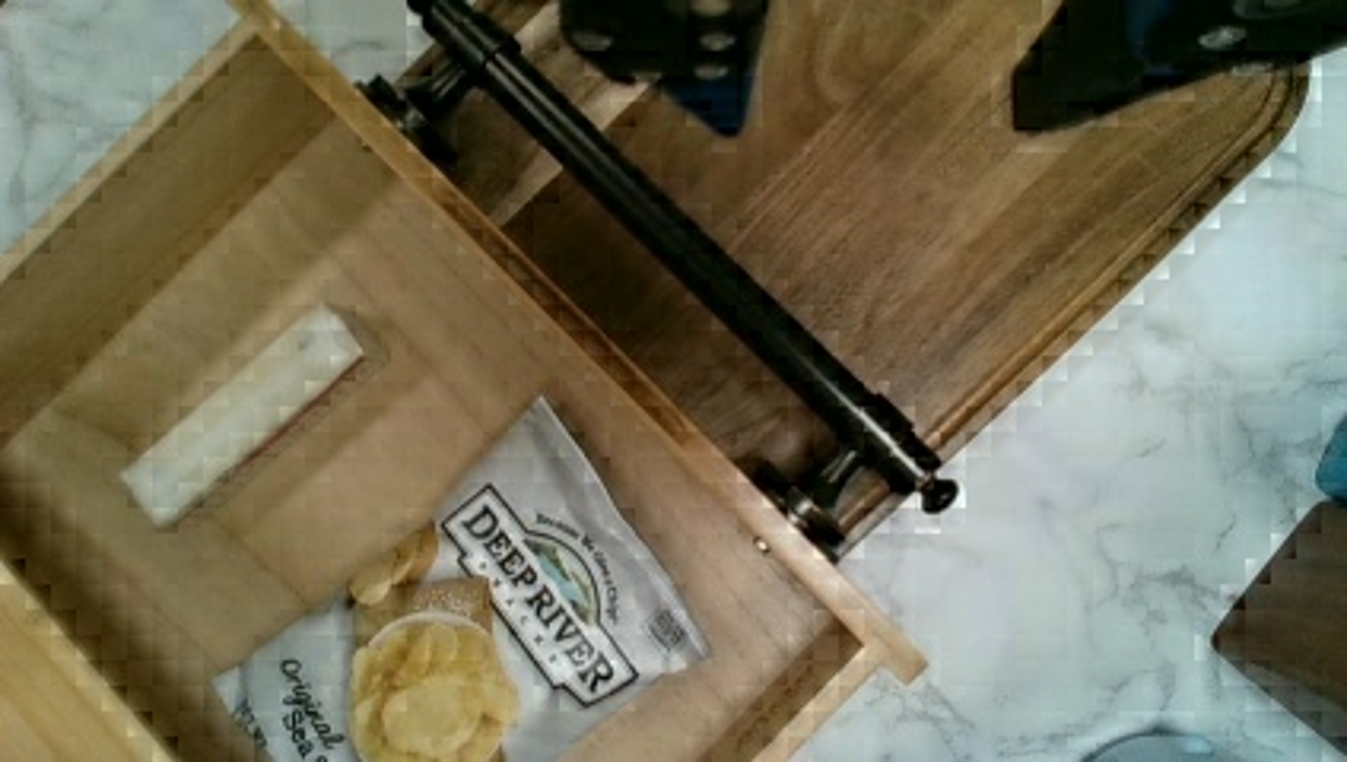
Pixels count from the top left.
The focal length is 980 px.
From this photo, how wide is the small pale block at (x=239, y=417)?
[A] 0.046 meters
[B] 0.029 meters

[B]

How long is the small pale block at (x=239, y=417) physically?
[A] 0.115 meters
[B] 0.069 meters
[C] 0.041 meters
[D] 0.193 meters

[A]

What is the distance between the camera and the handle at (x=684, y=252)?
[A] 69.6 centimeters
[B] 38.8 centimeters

[B]

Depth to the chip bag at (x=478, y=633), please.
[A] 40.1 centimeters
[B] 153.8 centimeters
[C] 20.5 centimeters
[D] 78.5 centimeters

[A]

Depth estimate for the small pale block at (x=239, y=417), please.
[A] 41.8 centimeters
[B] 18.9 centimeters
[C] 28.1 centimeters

[A]

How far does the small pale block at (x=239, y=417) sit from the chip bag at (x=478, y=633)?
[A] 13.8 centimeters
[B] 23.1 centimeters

[A]

